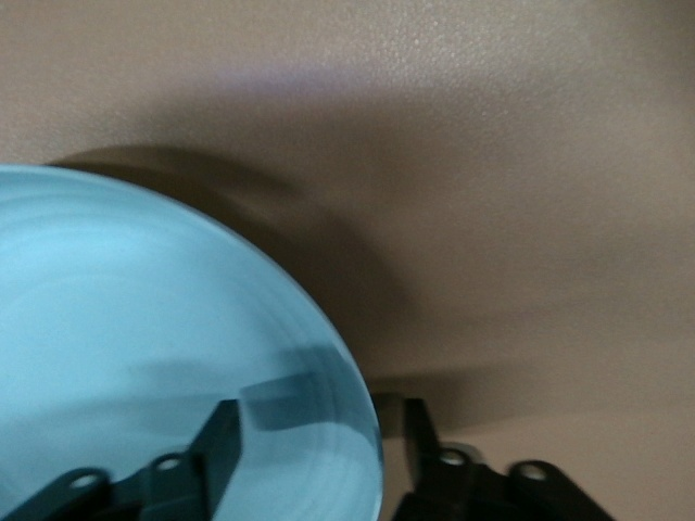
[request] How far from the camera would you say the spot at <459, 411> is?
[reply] 162 mm
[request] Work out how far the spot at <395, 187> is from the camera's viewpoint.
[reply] 136 mm
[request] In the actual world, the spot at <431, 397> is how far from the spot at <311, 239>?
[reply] 77 mm
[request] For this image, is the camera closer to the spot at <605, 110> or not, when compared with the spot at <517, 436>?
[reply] Yes
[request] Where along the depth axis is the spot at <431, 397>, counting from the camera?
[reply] 161 mm
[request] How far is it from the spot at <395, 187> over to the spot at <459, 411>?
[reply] 91 mm
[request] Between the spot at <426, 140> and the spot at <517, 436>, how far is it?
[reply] 120 mm
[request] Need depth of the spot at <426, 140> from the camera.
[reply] 129 mm
